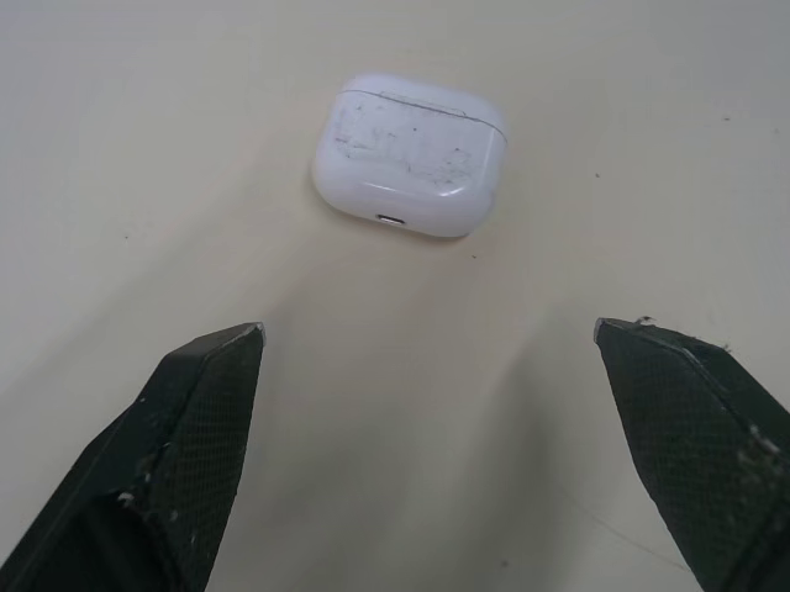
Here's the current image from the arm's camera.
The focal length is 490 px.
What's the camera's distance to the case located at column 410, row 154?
About 0.127m.
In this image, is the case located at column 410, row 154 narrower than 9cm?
Yes.
